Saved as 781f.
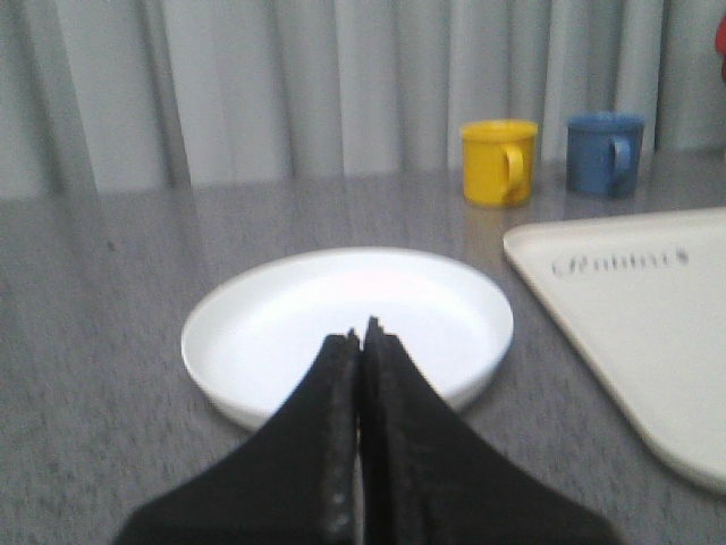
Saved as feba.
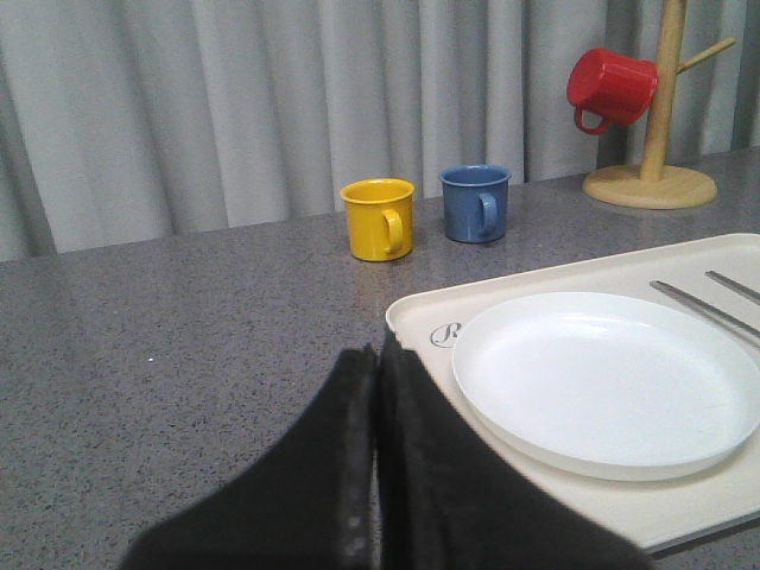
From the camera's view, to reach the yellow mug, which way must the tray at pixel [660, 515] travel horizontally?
left
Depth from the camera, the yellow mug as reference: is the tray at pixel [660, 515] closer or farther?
closer
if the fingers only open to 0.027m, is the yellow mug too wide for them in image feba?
yes
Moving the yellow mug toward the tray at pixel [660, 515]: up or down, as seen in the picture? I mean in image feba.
down
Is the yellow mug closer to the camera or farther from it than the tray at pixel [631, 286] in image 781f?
farther
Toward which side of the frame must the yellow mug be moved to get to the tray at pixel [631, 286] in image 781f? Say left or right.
right
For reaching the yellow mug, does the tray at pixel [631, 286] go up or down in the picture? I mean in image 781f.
up
